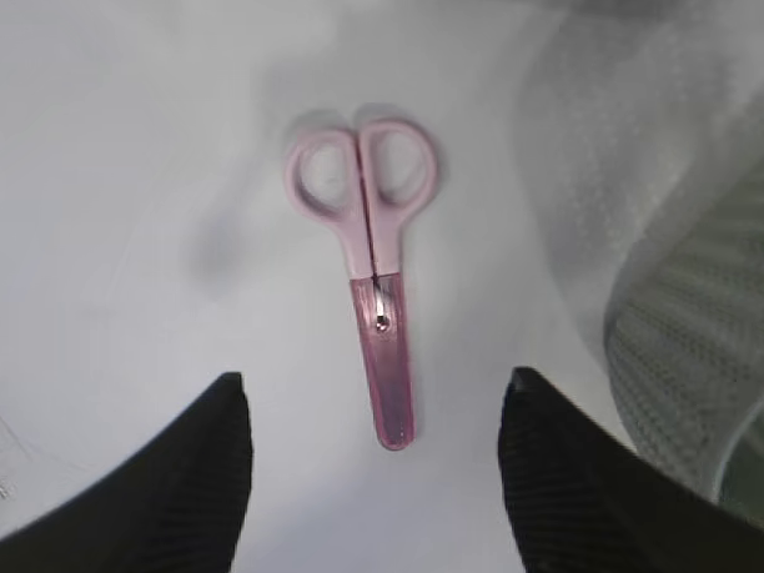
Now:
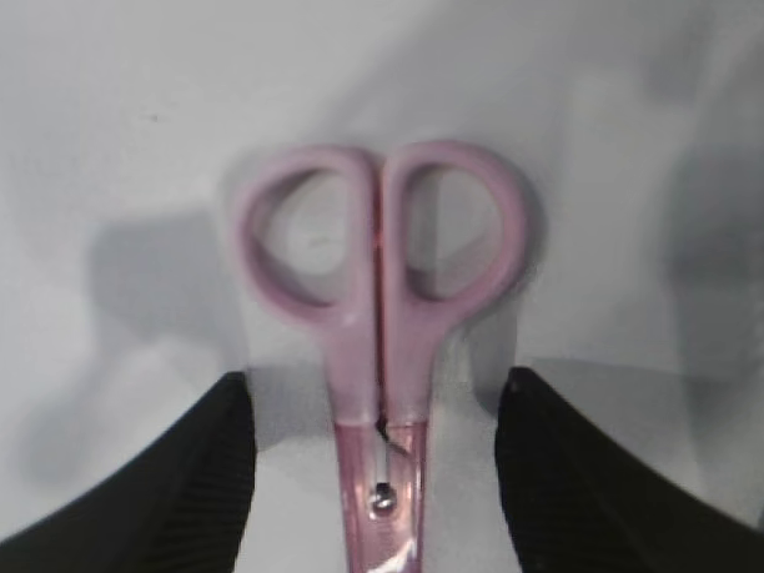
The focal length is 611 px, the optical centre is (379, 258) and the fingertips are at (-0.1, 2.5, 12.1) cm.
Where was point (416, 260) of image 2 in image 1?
[382, 186]
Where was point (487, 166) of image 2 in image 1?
[414, 130]
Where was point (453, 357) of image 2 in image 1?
[410, 239]
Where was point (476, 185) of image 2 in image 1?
[409, 142]
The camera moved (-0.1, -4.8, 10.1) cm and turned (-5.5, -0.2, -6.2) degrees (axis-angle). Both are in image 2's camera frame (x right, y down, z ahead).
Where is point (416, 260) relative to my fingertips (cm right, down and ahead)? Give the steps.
In image 1: (382, 186)
Lens distortion: small
With the camera's turn undone = (382, 186) rotated by (5.5, 0.2, 6.2) degrees = (395, 127)
Shift in y = 127 - 260 = -133 px
Pixels from centre = 127 - 258 = -131 px
Depth = (focal length * move down - pixels from centre * move ahead) / shift = (611 * (-4.8) - (-131) * 10.1) / (-133) = (-2932.8 - (-1323.1)) / (-133) = -1609.7 / (-133) = 12.1 cm
Right of the camera = (x - centre x) * depth / focal length = (416 - 379) * 12.1 / 611 = 0.7 cm
Down from the camera = (y - centre y) * depth / focal length = (260 - 258) * 12.1 / 611 = 0.0 cm
From the fingertips = (right, down, depth) - fingertips = (0.7, 0.0, 12.1) - (-0.1, 2.5, 12.1) = (0.8, -2.5, 0.0) cm
Is that point where the fingertips would close? no
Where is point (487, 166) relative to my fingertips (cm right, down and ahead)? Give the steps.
In image 1: (414, 130)
Lens distortion: small
With the camera's turn undone = (414, 130) rotated by (5.5, 0.2, 6.2) degrees = (434, 72)
Shift in y = 72 - 166 = -94 px
Pixels from centre = 72 - 258 = -186 px
Depth = (focal length * move down - pixels from centre * move ahead) / shift = (611 * (-4.8) - (-186) * 10.1) / (-94) = (-2932.8 - (-1878.6)) / (-94) = -1054.2 / (-94) = 11.2 cm
Right of the camera = (x - centre x) * depth / focal length = (487 - 379) * 11.2 / 611 = 2.0 cm
Down from the camera = (y - centre y) * depth / focal length = (166 - 258) * 11.2 / 611 = -1.7 cm
From the fingertips = (right, down, depth) - fingertips = (2.0, -1.7, 11.2) - (-0.1, 2.5, 12.1) = (2.1, -4.2, -0.9) cm
Is that point where the fingertips would close? no
